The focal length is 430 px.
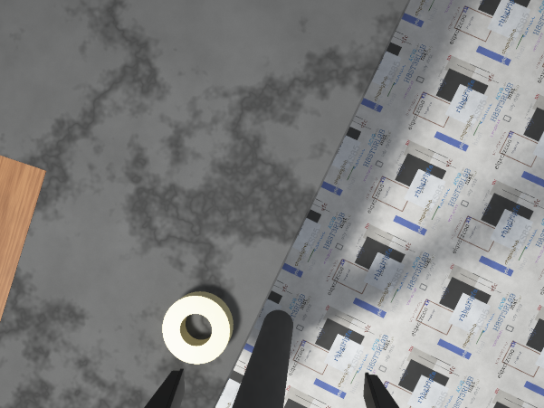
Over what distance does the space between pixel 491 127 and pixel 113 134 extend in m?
1.113

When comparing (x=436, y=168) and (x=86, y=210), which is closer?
(x=86, y=210)

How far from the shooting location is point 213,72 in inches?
17.06

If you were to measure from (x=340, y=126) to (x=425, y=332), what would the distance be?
3.308ft

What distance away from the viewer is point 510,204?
1.215m

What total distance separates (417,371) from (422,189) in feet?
1.737

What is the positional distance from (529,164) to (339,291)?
0.651 meters

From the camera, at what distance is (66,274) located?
450mm

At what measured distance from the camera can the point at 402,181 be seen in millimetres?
1240

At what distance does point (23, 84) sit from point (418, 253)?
3.540ft

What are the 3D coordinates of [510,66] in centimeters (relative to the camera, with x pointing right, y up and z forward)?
(67.8, 39.0, 120.8)

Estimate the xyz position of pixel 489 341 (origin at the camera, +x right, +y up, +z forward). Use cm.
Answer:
(62.4, -39.5, 122.7)

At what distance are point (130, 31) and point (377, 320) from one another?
1.066 m

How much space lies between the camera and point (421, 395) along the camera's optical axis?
49.07 inches

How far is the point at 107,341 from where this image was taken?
448 mm

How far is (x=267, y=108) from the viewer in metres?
0.429

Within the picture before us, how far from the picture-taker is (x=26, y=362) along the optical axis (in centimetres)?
45.6

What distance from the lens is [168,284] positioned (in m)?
0.441

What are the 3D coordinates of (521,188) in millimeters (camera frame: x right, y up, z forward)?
(710, 44, 1211)
